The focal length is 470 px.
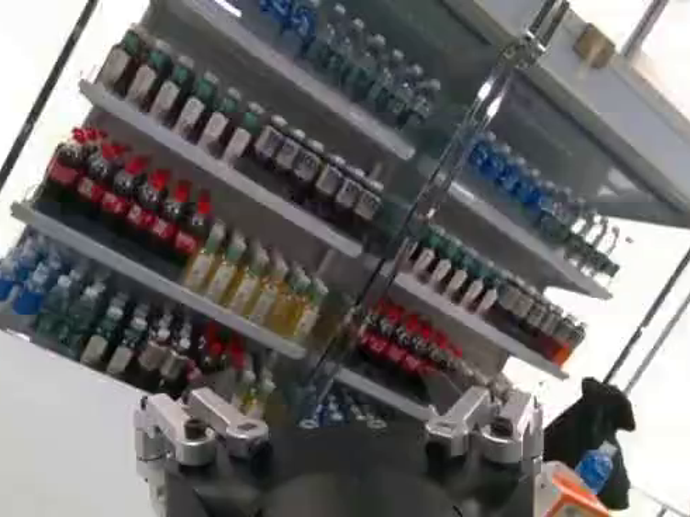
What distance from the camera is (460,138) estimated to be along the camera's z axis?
4.360ft

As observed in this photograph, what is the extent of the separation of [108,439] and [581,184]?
2018mm

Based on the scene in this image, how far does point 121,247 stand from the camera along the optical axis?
1.22 meters

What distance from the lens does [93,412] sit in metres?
0.46

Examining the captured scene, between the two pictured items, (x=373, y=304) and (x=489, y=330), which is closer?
(x=373, y=304)

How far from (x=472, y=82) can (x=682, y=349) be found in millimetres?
2240

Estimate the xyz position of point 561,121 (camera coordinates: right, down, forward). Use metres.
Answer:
(0.795, -0.506, 1.785)

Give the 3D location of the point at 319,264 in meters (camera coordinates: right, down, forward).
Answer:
(-0.100, 0.024, 1.768)

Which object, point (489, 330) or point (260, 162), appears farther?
point (489, 330)

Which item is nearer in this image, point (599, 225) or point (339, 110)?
point (339, 110)

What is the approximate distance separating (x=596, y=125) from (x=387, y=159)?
69.8 centimetres

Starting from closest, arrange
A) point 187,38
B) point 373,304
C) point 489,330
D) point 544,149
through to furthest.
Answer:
point 373,304 < point 187,38 < point 489,330 < point 544,149

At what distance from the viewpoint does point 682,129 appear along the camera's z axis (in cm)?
165.8

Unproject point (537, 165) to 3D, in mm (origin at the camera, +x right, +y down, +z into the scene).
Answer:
(756, -369, 1903)

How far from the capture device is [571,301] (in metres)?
2.30

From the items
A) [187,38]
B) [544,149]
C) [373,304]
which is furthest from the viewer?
[544,149]

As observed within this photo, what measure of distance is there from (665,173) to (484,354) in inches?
37.43

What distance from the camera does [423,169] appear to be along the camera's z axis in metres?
1.39

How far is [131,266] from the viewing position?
1219 mm

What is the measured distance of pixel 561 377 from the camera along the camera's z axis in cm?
182.0

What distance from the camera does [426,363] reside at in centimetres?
159.6

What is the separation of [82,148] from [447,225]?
50.24 inches

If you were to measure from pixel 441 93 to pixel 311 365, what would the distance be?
94.3 centimetres
